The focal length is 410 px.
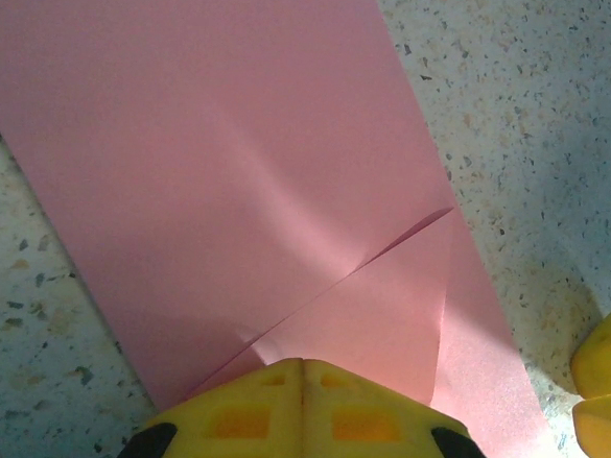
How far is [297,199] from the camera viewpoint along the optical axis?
3.99 inches

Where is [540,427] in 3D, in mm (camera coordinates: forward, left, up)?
(130, -75, -64)

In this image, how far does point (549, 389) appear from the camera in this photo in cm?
13.4

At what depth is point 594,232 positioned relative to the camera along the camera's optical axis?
155mm

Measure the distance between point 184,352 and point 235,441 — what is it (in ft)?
0.099

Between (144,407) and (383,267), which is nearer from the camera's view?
(144,407)

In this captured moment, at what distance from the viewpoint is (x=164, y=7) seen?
0.303ft

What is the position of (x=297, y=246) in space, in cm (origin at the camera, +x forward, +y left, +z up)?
(10.0, 0.2, -0.4)

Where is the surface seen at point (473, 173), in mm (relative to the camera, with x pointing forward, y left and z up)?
(130, -53, 17)

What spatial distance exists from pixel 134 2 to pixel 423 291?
0.102 meters

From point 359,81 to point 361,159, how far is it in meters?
0.022

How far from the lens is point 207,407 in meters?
0.069

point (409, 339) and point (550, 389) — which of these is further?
point (550, 389)

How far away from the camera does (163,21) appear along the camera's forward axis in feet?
0.301

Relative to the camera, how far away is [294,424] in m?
0.064

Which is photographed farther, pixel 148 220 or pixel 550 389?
pixel 550 389

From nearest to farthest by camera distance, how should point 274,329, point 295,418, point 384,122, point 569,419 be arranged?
point 295,418, point 274,329, point 384,122, point 569,419

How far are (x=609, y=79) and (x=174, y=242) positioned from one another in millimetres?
187

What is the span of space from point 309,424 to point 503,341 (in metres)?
0.088

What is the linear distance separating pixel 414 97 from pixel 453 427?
9.2 centimetres

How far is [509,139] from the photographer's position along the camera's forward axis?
0.456ft

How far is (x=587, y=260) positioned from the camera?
0.494 ft

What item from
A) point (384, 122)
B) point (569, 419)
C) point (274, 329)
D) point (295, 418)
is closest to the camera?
point (295, 418)
